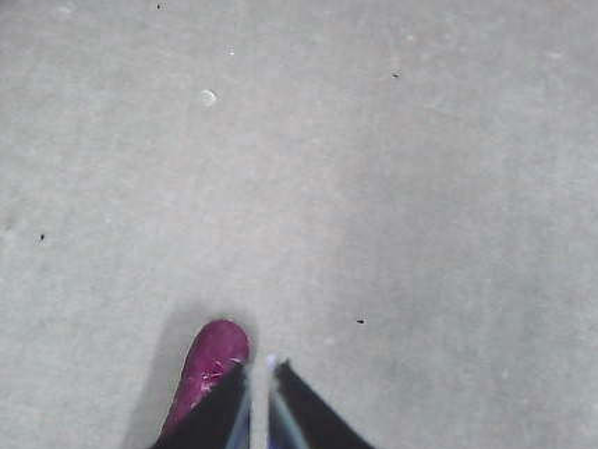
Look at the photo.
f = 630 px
<question>Give the depth of the spot at (391, 442) relative to the camera.
(1) 32.4 in
(2) 18.2 in
(3) 10.2 in
(4) 5.7 in</question>
<answer>2</answer>
<question>For my depth test, please say which of the spot at (443, 234) and the spot at (540, 98) is the farther object.
(1) the spot at (540, 98)
(2) the spot at (443, 234)</question>
<answer>1</answer>
<question>i need the depth for the spot at (186, 434)
(1) 6.4 in
(2) 3.7 in</question>
<answer>2</answer>
